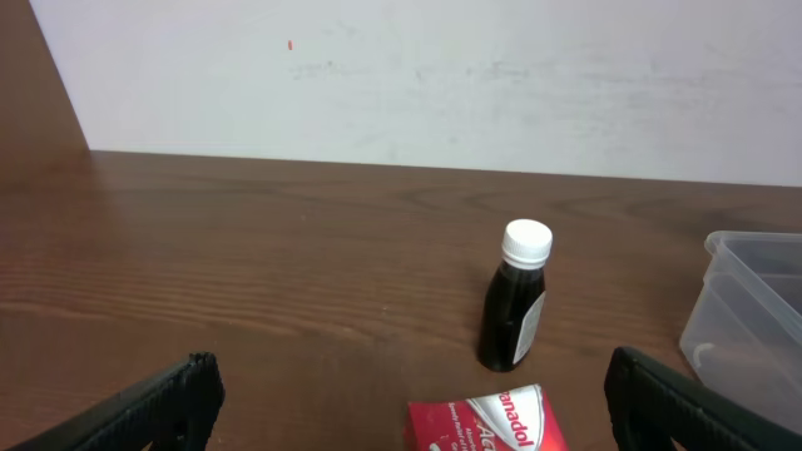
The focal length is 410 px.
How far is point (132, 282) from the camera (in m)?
0.380
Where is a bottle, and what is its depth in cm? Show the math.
Position in the image: (516, 292)
Edge pixels: (489, 288), (543, 304)
Span in the image = √((543 − 489)² + (304 − 288)²) = 56 px
True span ≈ 3.8 cm
Distance from the camera = focal length × true span ÷ span in the image = 410 × 3.8 ÷ 56 = 27.8 cm
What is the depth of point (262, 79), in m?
0.561
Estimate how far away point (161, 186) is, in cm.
55.3
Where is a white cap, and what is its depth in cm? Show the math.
Position in the image: (528, 236)
Edge pixels: (521, 268), (532, 221)
Span in the image = √((532 − 521)² + (268 − 221)²) = 48 px
True span ≈ 3.2 cm
Distance from the camera = focal length × true span ÷ span in the image = 410 × 3.2 ÷ 48 = 27.3 cm
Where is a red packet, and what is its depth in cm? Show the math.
Position in the image: (499, 421)
Edge pixels: (409, 417), (554, 417)
Span in the image = 554 − 409 = 145 px
True span ≈ 8.4 cm
Distance from the camera = focal length × true span ÷ span in the image = 410 × 8.4 ÷ 145 = 23.8 cm
